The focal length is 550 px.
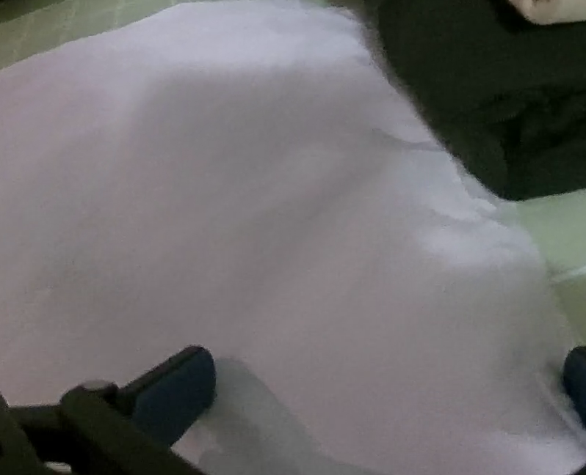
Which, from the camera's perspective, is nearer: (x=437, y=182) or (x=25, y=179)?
(x=437, y=182)

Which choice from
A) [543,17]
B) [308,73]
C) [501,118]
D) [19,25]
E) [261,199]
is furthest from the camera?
[19,25]

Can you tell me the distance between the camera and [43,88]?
271mm

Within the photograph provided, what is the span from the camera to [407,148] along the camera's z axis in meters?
0.198

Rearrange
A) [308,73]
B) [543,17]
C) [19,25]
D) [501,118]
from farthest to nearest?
1. [19,25]
2. [308,73]
3. [501,118]
4. [543,17]

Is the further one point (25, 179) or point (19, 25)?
point (19, 25)

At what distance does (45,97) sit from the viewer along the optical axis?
0.264 meters

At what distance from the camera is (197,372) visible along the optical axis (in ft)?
0.415

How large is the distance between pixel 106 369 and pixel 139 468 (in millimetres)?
97

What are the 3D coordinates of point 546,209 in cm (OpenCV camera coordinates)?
(8.7, -1.0, 17.3)

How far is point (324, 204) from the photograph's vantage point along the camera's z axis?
18.7 centimetres

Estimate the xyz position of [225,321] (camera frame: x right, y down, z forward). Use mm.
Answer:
(-21, 25, 165)

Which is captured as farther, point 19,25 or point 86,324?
point 19,25

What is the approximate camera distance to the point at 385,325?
0.500 feet

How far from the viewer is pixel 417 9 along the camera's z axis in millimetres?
175

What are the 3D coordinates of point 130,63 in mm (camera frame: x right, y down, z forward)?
(-87, -89, 267)

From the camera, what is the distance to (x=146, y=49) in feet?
0.898

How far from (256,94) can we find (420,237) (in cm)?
10.5

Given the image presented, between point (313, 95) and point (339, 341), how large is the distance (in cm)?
11.7

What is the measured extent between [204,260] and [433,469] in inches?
3.95

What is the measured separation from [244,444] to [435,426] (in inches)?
1.87

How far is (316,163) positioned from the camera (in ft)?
0.656
